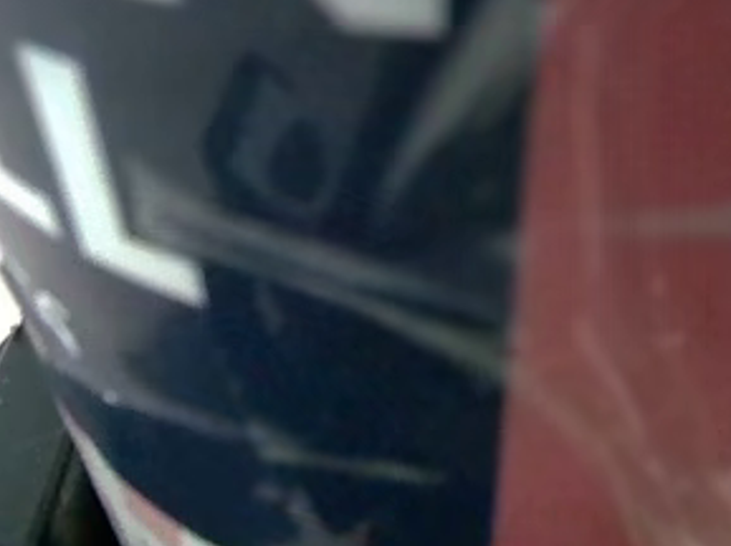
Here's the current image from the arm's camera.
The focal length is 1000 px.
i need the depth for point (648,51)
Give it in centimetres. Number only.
4

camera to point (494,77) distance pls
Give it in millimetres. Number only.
38

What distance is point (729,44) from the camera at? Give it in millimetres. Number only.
36

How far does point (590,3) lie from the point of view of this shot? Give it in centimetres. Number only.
4

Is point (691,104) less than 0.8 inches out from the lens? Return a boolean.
False

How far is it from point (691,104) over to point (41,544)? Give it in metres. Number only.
0.05

